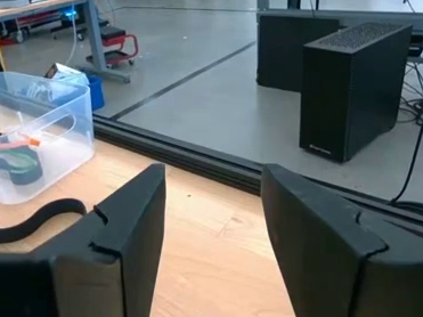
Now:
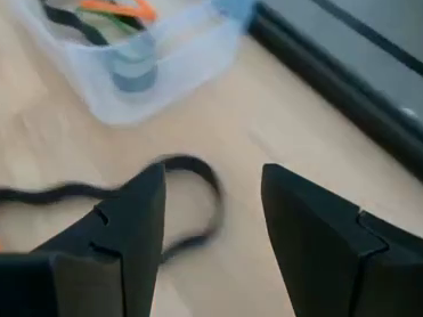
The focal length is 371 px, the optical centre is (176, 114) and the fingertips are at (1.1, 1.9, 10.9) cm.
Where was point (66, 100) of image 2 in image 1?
out of view
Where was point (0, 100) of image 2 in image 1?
out of view
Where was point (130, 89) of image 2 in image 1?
[24, 182]
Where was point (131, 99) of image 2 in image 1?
[26, 188]
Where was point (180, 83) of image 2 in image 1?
[58, 174]
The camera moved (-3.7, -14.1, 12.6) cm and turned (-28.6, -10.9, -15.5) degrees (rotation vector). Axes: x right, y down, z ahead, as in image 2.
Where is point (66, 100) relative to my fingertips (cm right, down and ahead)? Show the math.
Same point in image 1: out of view, so can't triangulate
Depth ≈ 26.2 cm
Right of the camera = (x - centre x) * depth / focal length = (66 - 176) * 26.2 / 371 = -7.8 cm
Down from the camera = (y - centre y) * depth / focal length = (100 - 114) * 26.2 / 371 = -1.0 cm
Offset = (right, down, depth) - fingertips = (-7.8, -1.0, 26.2) - (1.1, 1.9, 10.9) = (-8.9, -2.9, 15.3) cm
Between the fingers? no
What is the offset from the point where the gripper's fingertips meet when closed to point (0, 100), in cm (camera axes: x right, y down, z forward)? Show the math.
Same point in image 1: out of view, so can't triangulate
Depth ≈ 26.3 cm
Right of the camera = (x - centre x) * depth / focal length = (0 - 176) * 26.3 / 371 = -12.5 cm
Down from the camera = (y - centre y) * depth / focal length = (100 - 114) * 26.3 / 371 = -1.0 cm
Offset = (right, down, depth) - fingertips = (-12.5, -1.0, 26.3) - (1.1, 1.9, 10.9) = (-13.6, -2.9, 15.4) cm
Between the fingers? no
